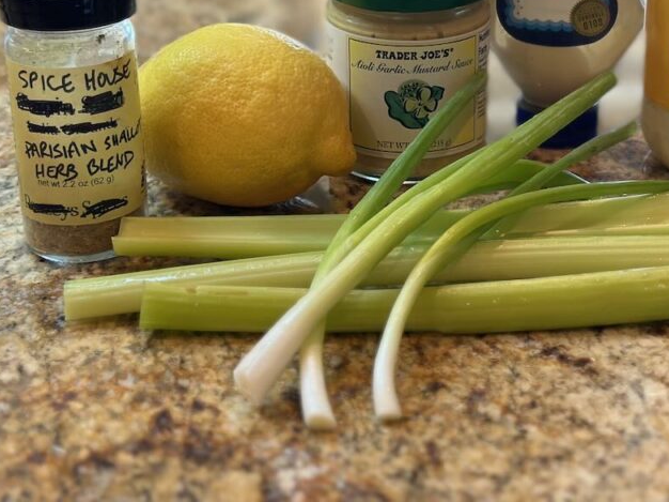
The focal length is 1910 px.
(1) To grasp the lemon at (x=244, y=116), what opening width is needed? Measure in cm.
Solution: Measured across, the lemon at (x=244, y=116) comes to 7.4 cm.
